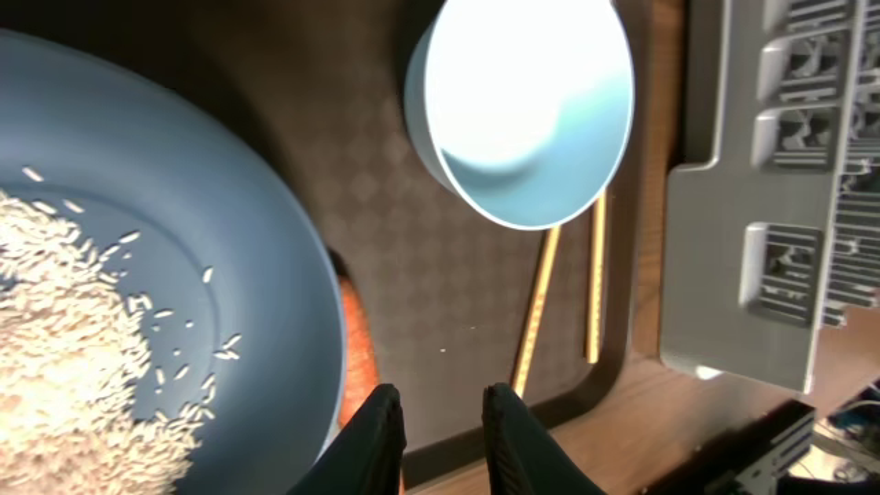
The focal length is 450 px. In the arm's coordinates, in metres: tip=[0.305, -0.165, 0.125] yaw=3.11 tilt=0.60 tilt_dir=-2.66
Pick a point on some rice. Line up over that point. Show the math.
Rice: pixel (77, 448)
Spot straight below the gripper: (327, 305)
Error right in the image ≈ -0.085 m
Error up in the image ≈ -0.056 m
Image right, in the arm's axes = (cos(yaw), sin(yaw)) = (cos(3.11), sin(3.11)) = (-1.000, 0.032)
Image up, in the arm's axes = (-sin(yaw), cos(yaw)) = (-0.032, -1.000)
Move = error right * image right + error up * image up = -0.085 * (-1.000, 0.032) + (-0.056) * (-0.032, -1.000) = (0.087, 0.053) m
Target = tip + move = (0.305, -0.165) + (0.087, 0.053) = (0.392, -0.112) m
Length of the move = sqrt(0.087^2 + 0.053^2) = 0.102 m
Lined up before the move (within 0.02 m)? 0.102 >= 0.02, so no
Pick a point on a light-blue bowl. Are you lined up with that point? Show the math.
Light-blue bowl: pixel (517, 91)
Spot straight below the gripper: (327, 305)
Error right in the image ≈ 0.117 m
Error up in the image ≈ 0.092 m
Image right, in the arm's axes = (cos(yaw), sin(yaw)) = (cos(3.11), sin(3.11)) = (-1.000, 0.032)
Image up, in the arm's axes = (-sin(yaw), cos(yaw)) = (-0.032, -1.000)
Move = error right * image right + error up * image up = 0.117 * (-1.000, 0.032) + 0.092 * (-0.032, -1.000) = (-0.120, -0.088) m
Target = tip + move = (0.305, -0.165) + (-0.120, -0.088) = (0.185, -0.253) m
Length of the move = sqrt((-0.120)^2 + (-0.088)^2) = 0.149 m
Lined up (within 0.02 m)? 0.149 >= 0.02, so no
